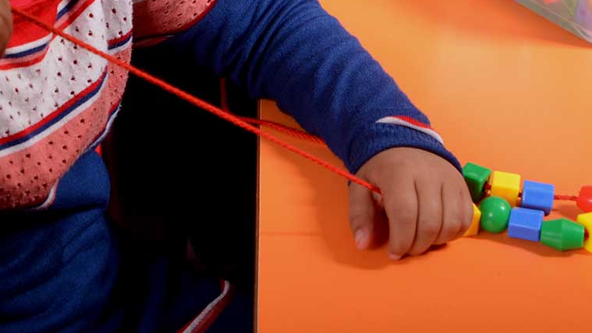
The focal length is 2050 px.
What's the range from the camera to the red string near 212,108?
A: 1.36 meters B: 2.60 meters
A
